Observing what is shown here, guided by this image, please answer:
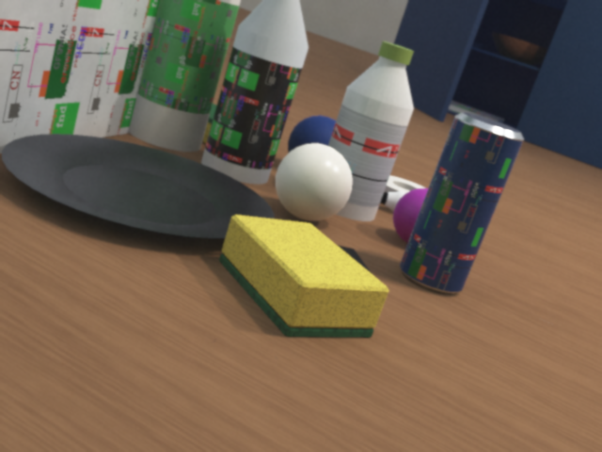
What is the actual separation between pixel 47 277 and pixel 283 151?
20.16 inches

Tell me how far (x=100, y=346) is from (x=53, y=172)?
22.6 cm

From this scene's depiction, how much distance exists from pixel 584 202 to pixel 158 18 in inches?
32.37

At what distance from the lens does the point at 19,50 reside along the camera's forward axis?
1.740ft

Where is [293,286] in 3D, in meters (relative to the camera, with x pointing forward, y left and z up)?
(0.410, 0.004, -0.034)

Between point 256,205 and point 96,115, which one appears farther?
point 96,115

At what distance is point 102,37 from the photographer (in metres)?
0.623

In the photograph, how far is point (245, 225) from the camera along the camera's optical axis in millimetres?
465

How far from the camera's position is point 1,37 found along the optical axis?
1.666 ft

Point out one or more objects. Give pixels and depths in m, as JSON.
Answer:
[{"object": "plate", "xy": [133, 184], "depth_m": 0.573}, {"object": "ball", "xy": [313, 182], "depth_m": 0.599}]

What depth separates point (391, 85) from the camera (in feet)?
2.156

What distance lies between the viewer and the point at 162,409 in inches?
12.31

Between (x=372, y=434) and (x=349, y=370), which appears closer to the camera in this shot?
(x=372, y=434)

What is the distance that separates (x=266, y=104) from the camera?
669 millimetres

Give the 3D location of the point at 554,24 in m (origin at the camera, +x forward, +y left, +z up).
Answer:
(2.105, -0.732, 0.583)

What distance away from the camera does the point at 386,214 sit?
0.744 m

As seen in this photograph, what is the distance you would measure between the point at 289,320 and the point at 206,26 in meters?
0.377

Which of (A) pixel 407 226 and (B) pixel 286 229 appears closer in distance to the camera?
(B) pixel 286 229
